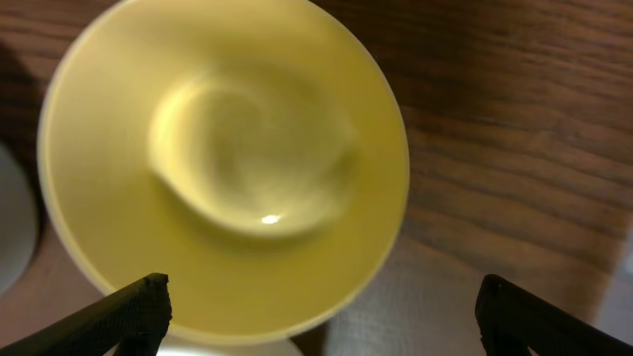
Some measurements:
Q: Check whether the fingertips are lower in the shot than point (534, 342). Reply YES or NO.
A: NO
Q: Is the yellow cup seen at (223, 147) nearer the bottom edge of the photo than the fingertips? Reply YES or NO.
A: NO
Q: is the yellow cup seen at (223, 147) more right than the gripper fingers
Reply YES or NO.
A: NO
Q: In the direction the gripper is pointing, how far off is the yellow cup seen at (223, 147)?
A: 2.7 in
